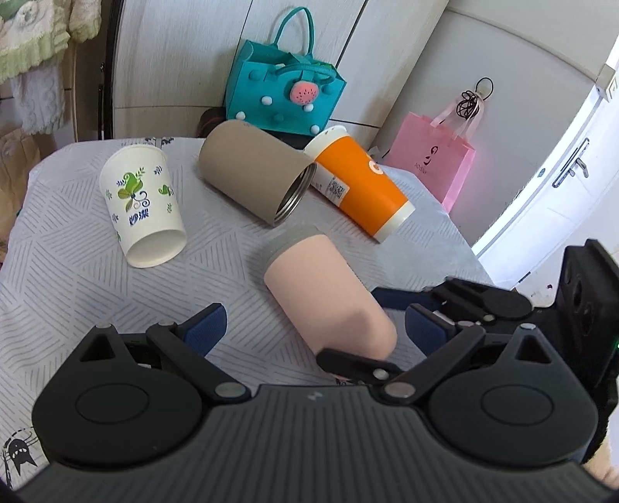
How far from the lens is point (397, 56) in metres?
0.905

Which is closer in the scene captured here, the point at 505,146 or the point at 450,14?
the point at 505,146

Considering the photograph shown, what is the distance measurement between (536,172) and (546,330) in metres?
0.736

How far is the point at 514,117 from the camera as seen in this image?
26.20 inches

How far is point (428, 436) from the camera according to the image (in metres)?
0.043

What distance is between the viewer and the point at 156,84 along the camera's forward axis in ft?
2.128

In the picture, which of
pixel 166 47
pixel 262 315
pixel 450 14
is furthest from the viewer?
pixel 450 14

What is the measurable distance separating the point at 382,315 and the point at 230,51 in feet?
2.676

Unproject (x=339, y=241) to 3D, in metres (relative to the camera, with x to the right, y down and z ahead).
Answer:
(0.028, 0.002, 0.313)

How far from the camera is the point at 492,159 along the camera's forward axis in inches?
29.78

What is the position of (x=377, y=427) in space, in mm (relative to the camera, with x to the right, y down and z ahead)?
(13, 37, 48)

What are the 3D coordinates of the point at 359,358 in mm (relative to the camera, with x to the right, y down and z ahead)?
(27, 69, 158)

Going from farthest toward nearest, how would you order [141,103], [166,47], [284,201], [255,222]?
1. [141,103]
2. [166,47]
3. [284,201]
4. [255,222]

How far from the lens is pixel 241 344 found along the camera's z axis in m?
0.198

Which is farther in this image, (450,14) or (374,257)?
(450,14)

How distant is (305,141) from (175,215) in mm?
678

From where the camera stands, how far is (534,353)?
70 millimetres

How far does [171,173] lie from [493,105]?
36.70 inches

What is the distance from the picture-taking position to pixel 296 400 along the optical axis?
0.056 meters

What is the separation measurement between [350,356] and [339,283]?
5.3 cm

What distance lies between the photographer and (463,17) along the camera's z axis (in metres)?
0.742

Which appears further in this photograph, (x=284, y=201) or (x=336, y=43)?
(x=336, y=43)

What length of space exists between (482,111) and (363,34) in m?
0.470
